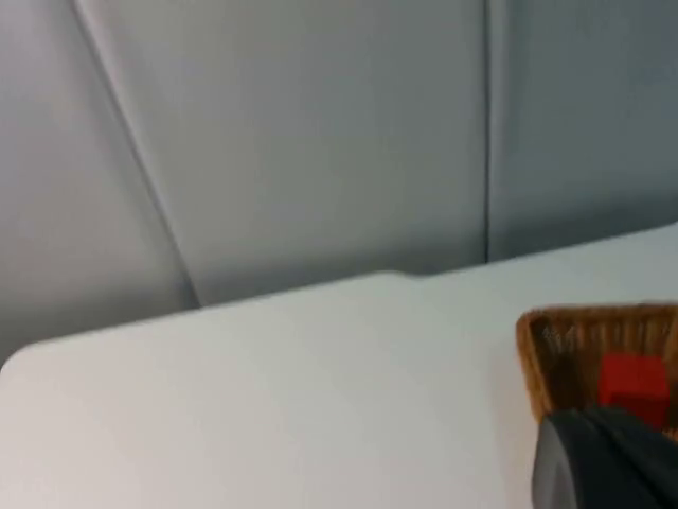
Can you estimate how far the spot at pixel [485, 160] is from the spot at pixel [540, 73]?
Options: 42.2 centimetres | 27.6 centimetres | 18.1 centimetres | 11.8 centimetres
11.8 centimetres
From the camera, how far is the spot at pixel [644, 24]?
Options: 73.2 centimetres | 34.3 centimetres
73.2 centimetres
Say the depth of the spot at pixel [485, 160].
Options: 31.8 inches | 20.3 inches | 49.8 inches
31.8 inches
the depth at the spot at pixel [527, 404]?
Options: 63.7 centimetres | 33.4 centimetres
63.7 centimetres
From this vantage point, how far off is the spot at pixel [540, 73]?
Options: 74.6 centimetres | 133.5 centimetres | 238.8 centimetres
74.6 centimetres
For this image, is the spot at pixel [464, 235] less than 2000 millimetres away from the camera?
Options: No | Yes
Yes
